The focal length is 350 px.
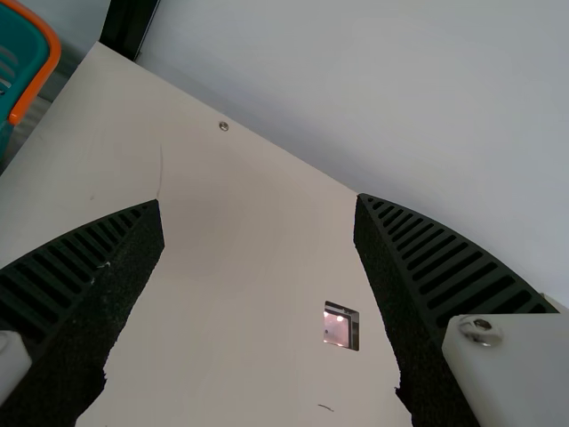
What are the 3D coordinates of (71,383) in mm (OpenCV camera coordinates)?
(-47, 39, 76)

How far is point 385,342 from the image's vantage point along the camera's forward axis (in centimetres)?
48.5

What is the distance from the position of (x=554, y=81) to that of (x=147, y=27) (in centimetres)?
49.3

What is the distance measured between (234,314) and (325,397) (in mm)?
147

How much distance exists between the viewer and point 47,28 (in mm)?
314

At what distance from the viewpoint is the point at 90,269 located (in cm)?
8.7

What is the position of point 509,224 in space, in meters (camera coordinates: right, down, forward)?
(0.436, 0.032, 0.666)

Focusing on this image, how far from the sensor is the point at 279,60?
0.45m

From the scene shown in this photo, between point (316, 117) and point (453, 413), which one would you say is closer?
point (453, 413)

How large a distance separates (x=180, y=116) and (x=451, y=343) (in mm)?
417

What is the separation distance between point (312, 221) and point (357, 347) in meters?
0.18

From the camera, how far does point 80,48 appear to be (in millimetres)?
437

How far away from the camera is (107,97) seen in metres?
0.38

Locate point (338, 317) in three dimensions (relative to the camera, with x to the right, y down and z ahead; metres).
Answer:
(0.070, 0.143, 0.452)

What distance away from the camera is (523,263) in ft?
2.56

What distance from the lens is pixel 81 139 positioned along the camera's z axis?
1.122ft

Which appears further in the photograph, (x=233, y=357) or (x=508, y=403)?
(x=233, y=357)

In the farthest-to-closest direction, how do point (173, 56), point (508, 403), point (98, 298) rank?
point (173, 56), point (98, 298), point (508, 403)

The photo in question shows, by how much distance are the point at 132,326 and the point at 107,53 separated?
0.30 meters

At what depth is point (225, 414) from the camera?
1.061ft

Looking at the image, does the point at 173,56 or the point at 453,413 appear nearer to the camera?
the point at 453,413

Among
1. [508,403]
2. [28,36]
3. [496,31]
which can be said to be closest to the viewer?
[508,403]

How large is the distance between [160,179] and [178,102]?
0.374 ft
